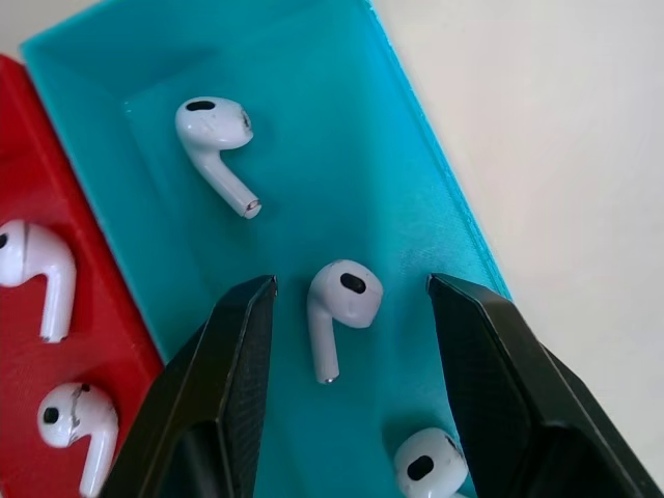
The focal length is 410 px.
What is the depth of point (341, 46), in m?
0.111
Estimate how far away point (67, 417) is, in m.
0.104
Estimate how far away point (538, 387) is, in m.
0.060
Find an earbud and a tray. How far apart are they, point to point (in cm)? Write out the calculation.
Earbud: at (33, 251), depth ≈ 10.3 cm
Tray: at (344, 165), depth ≈ 11.1 cm
Offset in the image plane ≈ 8.3 cm
Depth offset = 11.1 − 10.3 = 0.8 cm
Total distance = √(offset in the image plane² + depth offset²) = √(8.3² + 0.8²) = 8.3 cm
